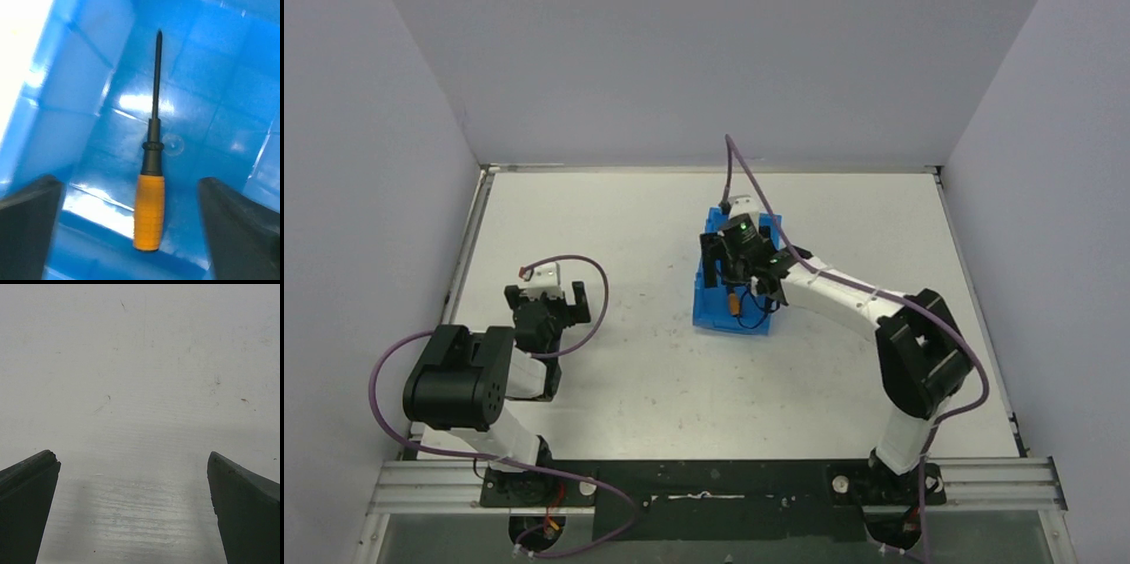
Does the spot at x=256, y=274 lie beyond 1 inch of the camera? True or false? true
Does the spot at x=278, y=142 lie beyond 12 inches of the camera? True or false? false
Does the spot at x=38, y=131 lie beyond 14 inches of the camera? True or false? false
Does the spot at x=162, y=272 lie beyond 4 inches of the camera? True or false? true
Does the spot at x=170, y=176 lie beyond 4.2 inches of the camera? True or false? true
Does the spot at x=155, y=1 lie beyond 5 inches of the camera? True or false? true
